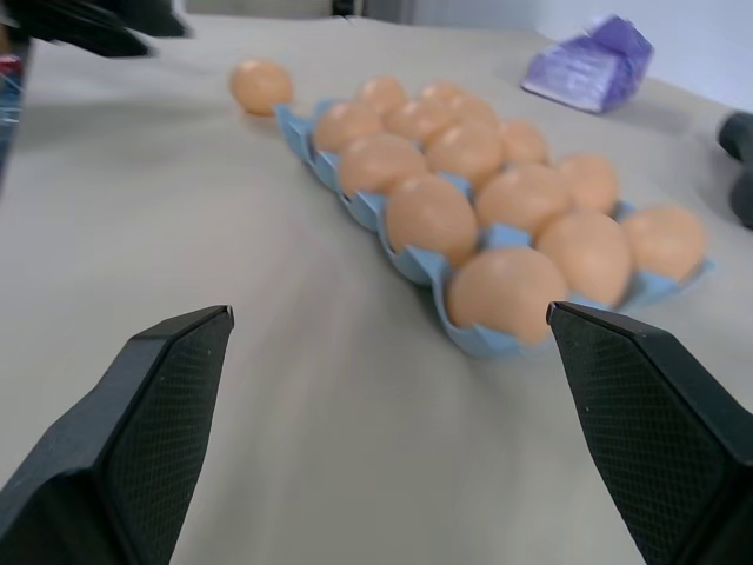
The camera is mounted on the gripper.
longest side of the purple tissue pack seen at [592, 71] ... 0.139 m
farther target (the purple tissue pack seen at [592, 71], the egg carton seen at [425, 267]) ... the purple tissue pack
gripper opening for the purple tissue pack seen at [592, 71] ... 0.089 m
